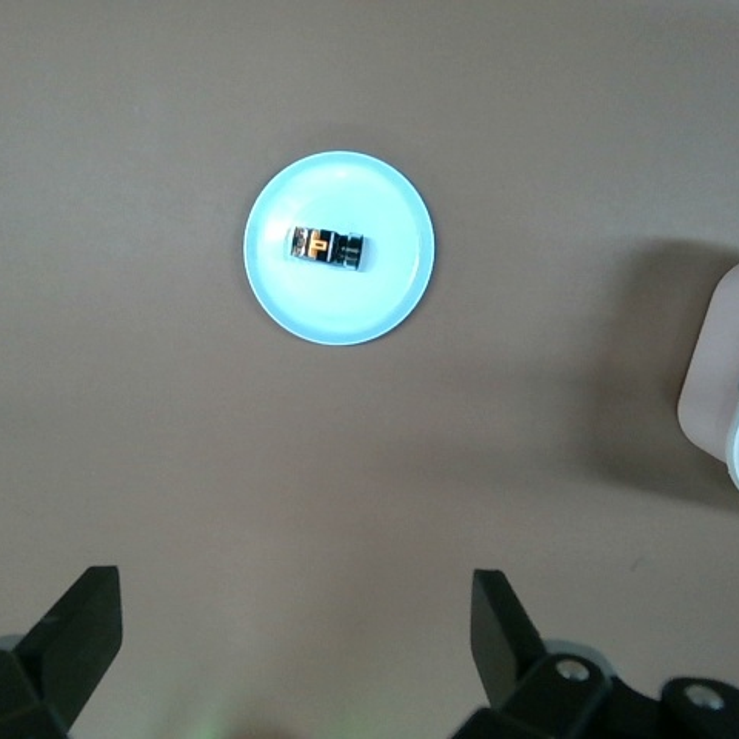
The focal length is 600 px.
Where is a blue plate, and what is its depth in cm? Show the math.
Location: (337, 191)
Edge pixels: (339, 153), (339, 344)
Apparent size = 344 - 153 = 191 px
Actual size ≈ 18.3 cm
Distance = focal length · actual size / apparent size = 600 · 18.3 / 191 = 57.5 cm
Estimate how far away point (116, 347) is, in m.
0.62
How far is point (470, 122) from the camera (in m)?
0.57
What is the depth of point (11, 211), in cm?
60.3
